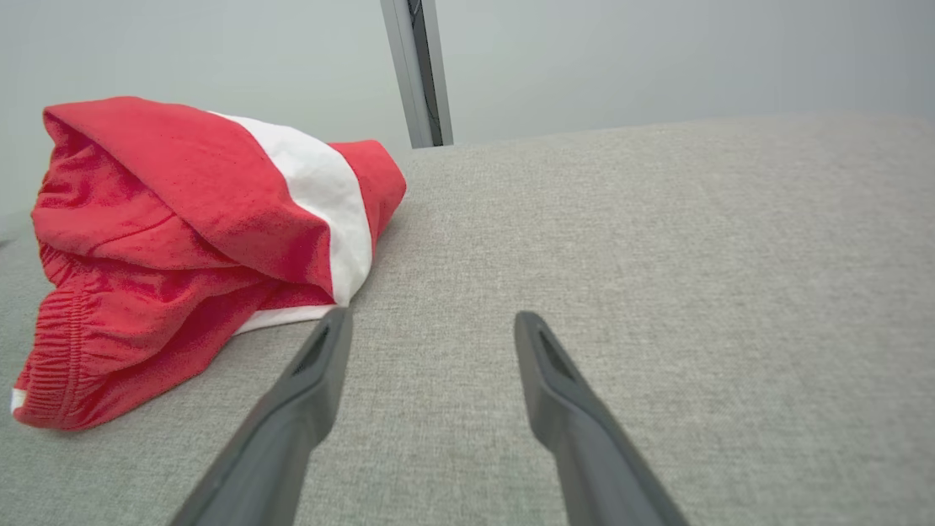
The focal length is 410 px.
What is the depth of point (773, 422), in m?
0.13
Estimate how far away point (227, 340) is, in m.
0.21
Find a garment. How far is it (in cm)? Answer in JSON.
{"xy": [212, 217], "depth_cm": 16.4}
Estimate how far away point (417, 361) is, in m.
0.18
